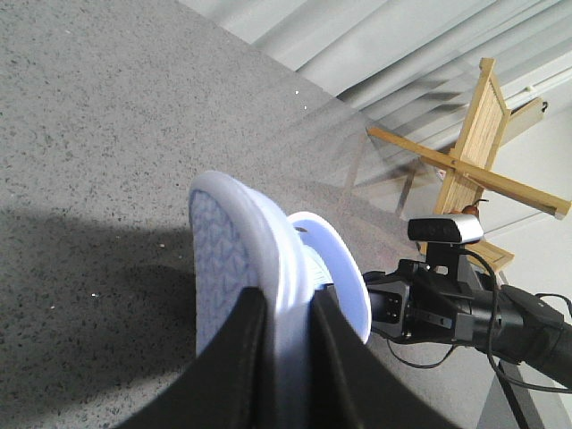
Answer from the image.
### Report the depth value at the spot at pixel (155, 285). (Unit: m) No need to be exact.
Looks like 0.30 m.

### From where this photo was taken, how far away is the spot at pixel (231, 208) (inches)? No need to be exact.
The spot at pixel (231, 208) sits about 5 in away.

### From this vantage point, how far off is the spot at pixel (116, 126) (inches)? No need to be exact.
The camera is 13 in from the spot at pixel (116, 126).

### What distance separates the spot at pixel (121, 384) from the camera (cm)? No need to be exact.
It's roughly 25 cm from the lens.

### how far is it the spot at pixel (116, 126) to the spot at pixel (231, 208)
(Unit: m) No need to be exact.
That's roughly 0.24 m.

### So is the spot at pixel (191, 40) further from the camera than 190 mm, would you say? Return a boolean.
true

